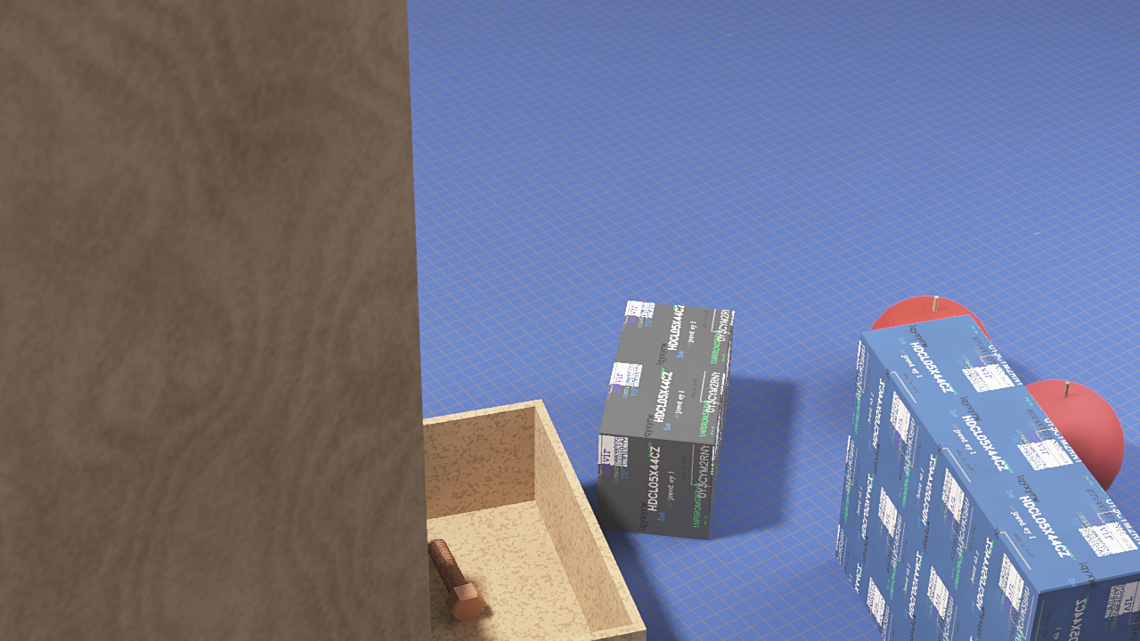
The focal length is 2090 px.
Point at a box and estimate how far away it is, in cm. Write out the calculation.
Pixel: (664, 420)
Edges: (604, 412), (724, 426)
Span in the image = sqrt((724 - 604)^2 + (426 - 412)^2) = 121 px
Physical span ≈ 7.0 cm
Depth = focal length * physical span / span in the image = 2090 * 7.0 / 121 = 120.9 cm
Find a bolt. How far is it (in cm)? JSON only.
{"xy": [453, 580], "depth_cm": 118.2}
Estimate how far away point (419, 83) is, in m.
1.686
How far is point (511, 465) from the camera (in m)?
1.241
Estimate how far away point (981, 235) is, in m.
1.512
